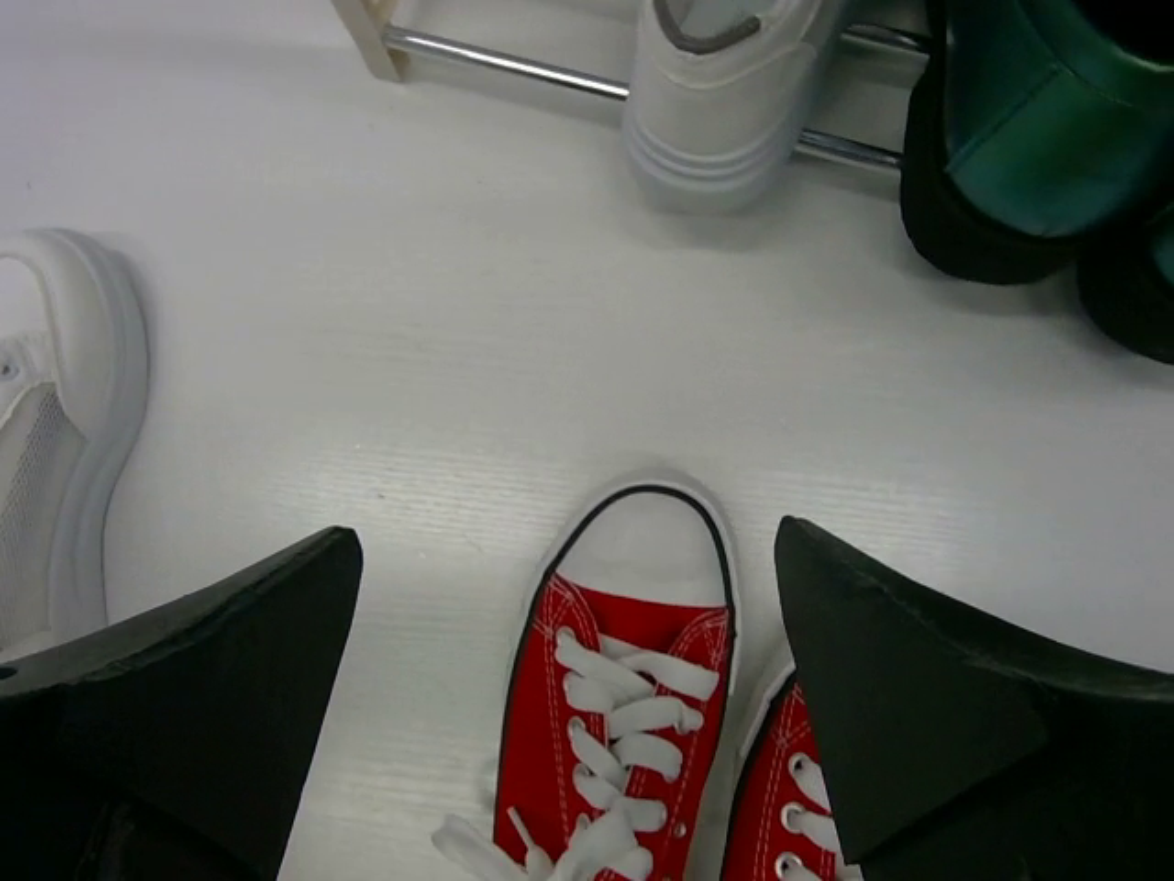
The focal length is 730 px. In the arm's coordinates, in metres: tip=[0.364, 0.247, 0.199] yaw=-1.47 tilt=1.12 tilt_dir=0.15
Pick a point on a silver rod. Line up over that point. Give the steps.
Silver rod: at (820, 145)
Spot straight below the gripper: (613, 579)
Gap right in the image ~ 0.093 m
Gap up in the image ~ 0.185 m
Image right, in the arm's axes = (cos(yaw), sin(yaw)) = (cos(-1.47), sin(-1.47)) = (0.101, -0.995)
Image up, in the arm's axes = (-sin(yaw), cos(yaw)) = (0.995, 0.101)
Move = gap right * image right + gap up * image up = 0.093 * (0.101, -0.995) + 0.185 * (0.995, 0.101) = (0.193, -0.074) m
Goal = tip + move = (0.364, 0.247) + (0.193, -0.074) = (0.557, 0.173) m
Length of the move = sqrt(0.193**2 + (-0.074)**2) = 0.207 m
Lined up before the move (within 0.02 m)? 0.207 >= 0.02, so no
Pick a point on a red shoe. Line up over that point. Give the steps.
Red shoe: at (780, 839)
Spot straight below the gripper: (613, 579)
Gap right in the image ~ 0.055 m
Gap up in the image ~ -0.089 m
Image right, in the arm's axes = (cos(yaw), sin(yaw)) = (cos(-1.47), sin(-1.47)) = (0.101, -0.995)
Image up, in the arm's axes = (-sin(yaw), cos(yaw)) = (0.995, 0.101)
Move = gap right * image right + gap up * image up = 0.055 * (0.101, -0.995) + (-0.089) * (0.995, 0.101) = (-0.083, -0.064) m
Goal = tip + move = (0.364, 0.247) + (-0.083, -0.064) = (0.281, 0.183) m
Length of the move = sqrt((-0.083)**2 + (-0.064)**2) = 0.105 m
Lined up before the move (within 0.02 m)? 0.105 >= 0.02, so no
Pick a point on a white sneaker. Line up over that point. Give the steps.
White sneaker: at (70, 320)
Spot straight below the gripper: (613, 579)
Gap right in the image ~ -0.237 m
Gap up in the image ~ 0.113 m
Image right, in the arm's axes = (cos(yaw), sin(yaw)) = (cos(-1.47), sin(-1.47)) = (0.101, -0.995)
Image up, in the arm's axes = (-sin(yaw), cos(yaw)) = (0.995, 0.101)
Move = gap right * image right + gap up * image up = -0.237 * (0.101, -0.995) + 0.113 * (0.995, 0.101) = (0.088, 0.247) m
Goal = tip + move = (0.364, 0.247) + (0.088, 0.247) = (0.452, 0.494) m
Length of the move = sqrt(0.088**2 + 0.247**2) = 0.262 m
Lined up before the move (within 0.02 m)? 0.262 >= 0.02, so no
